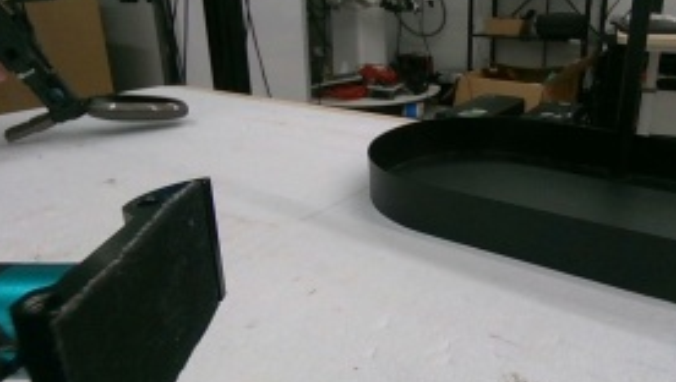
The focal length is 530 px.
The camera is separated from the fob at (138, 108) by 0.54 m.
Between pixel (341, 106) and pixel (400, 348), the more distant from the lens is pixel (341, 106).
Seen from the camera, pixel (194, 3) lies at a depth of 1.79 m.
Pixel (400, 59) lies at roughly 3.45 m from the camera.
Looking through the camera, pixel (292, 312) is about 0.24 m away.
The camera sees pixel (319, 356) at a depth of 0.21 m.
The photo places pixel (309, 96) at a depth of 2.92 m.
